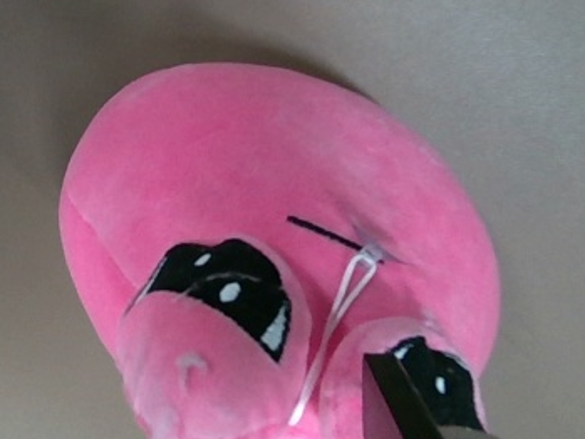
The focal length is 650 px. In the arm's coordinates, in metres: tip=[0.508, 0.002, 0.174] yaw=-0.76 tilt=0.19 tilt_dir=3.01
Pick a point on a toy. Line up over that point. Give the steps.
Toy: at (265, 233)
Spot straight below the gripper: (172, 367)
Offset right in the image: about 0.020 m
Offset up in the image: about 0.024 m
Image right, in the arm's axes = (cos(yaw), sin(yaw)) = (cos(-0.76), sin(-0.76)) = (0.725, -0.689)
Image up, in the arm's axes = (-sin(yaw), cos(yaw)) = (0.689, 0.725)
Move = offset right * image right + offset up * image up = 0.020 * (0.725, -0.689) + 0.024 * (0.689, 0.725) = (0.031, 0.004) m
Goal = tip + move = (0.508, 0.002) + (0.031, 0.004) = (0.539, 0.006) m
Distance to move = sqrt(0.031^2 + 0.004^2) = 0.031 m
Lined up to begin with (within 0.02 m)? 0.031 >= 0.02, so no
